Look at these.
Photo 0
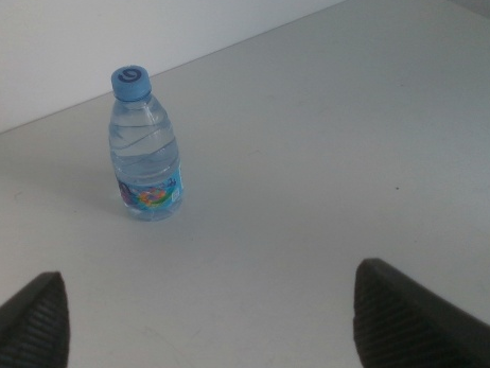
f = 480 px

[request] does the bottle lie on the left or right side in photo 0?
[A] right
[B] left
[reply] [B] left
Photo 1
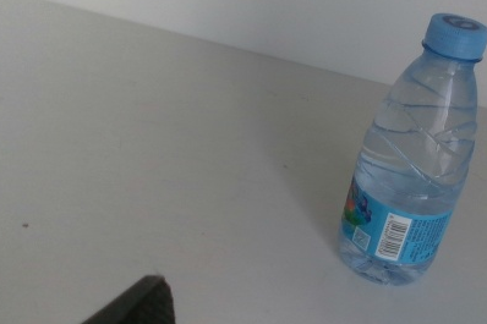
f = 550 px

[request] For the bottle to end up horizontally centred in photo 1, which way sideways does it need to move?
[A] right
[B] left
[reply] [B] left
